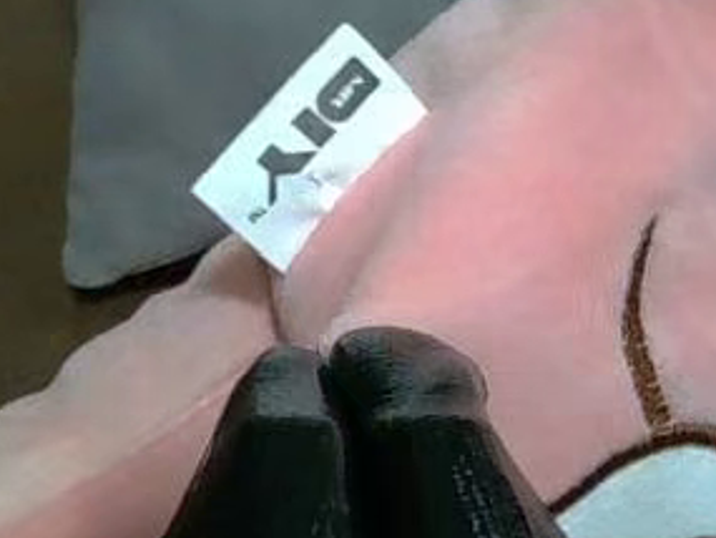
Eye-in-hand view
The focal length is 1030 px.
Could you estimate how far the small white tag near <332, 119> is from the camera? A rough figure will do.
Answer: It's about 15 cm away.
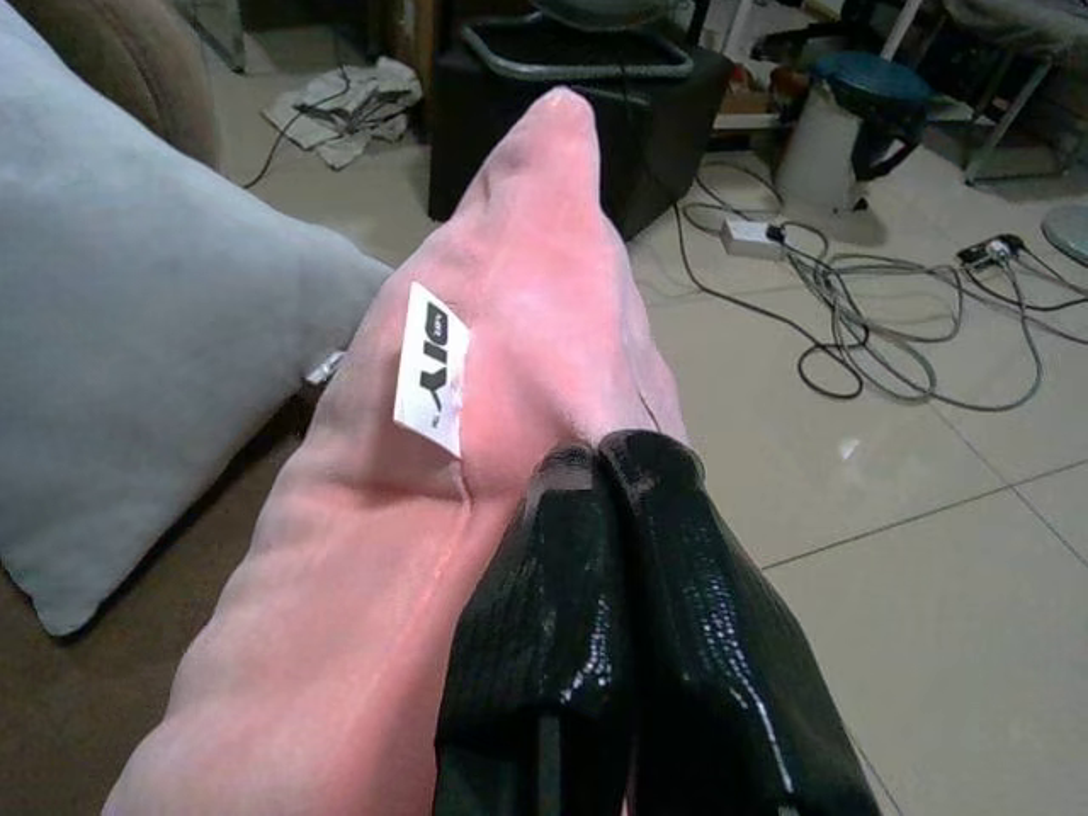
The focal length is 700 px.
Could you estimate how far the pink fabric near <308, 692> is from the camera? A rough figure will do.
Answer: It's about 11 cm away.
